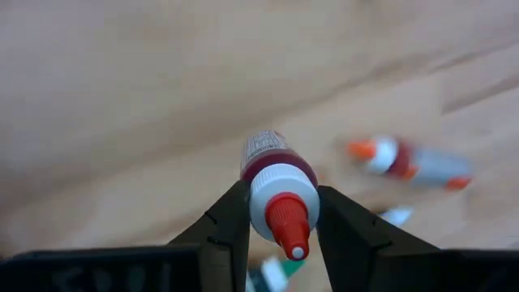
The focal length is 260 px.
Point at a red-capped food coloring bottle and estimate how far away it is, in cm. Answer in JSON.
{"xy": [417, 165], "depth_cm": 22.3}
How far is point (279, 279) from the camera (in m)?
0.22
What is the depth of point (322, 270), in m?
0.26
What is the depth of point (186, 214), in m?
0.23
